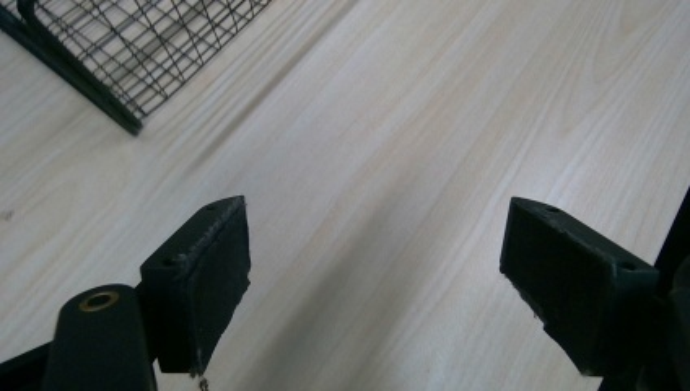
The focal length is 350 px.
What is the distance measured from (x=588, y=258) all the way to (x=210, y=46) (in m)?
0.196

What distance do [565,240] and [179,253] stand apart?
79mm

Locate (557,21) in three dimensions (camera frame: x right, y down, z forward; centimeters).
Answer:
(12.9, -10.5, 21.2)

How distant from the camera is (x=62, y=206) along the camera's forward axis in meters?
0.164

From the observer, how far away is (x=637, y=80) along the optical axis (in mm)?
204

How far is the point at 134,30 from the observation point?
0.629ft

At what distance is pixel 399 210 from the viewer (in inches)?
6.89

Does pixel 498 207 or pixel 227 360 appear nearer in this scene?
pixel 227 360

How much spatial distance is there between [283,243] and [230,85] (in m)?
0.089

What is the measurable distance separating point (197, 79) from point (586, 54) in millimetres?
223

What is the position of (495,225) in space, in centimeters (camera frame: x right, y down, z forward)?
(7.5, 1.5, 17.6)

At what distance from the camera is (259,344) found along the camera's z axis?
15.4cm

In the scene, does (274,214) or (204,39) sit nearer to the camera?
(274,214)

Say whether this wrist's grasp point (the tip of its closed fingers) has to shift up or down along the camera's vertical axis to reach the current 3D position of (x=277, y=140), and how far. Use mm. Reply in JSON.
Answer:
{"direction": "up", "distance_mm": 35}

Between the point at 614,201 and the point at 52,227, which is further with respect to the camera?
the point at 614,201

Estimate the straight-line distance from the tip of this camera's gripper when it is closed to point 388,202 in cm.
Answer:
6.4

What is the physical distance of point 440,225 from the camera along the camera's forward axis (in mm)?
174

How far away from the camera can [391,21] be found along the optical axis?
20.5 cm

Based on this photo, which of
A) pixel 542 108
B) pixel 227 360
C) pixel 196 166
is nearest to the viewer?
pixel 227 360

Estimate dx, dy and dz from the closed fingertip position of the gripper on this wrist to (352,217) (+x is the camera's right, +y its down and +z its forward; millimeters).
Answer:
(-6, 3, 59)

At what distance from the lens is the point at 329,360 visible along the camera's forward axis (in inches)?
6.08

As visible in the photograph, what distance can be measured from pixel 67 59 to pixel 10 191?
0.068 metres

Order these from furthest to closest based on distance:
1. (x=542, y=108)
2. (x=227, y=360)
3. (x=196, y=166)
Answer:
(x=542, y=108) > (x=196, y=166) > (x=227, y=360)

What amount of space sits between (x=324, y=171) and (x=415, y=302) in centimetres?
7.6

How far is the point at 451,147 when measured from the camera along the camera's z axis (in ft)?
0.611

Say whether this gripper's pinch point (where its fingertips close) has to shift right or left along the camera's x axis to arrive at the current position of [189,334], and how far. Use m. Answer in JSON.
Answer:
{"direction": "left", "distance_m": 0.039}

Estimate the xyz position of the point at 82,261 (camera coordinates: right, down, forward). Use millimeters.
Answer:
(-119, 30, 158)
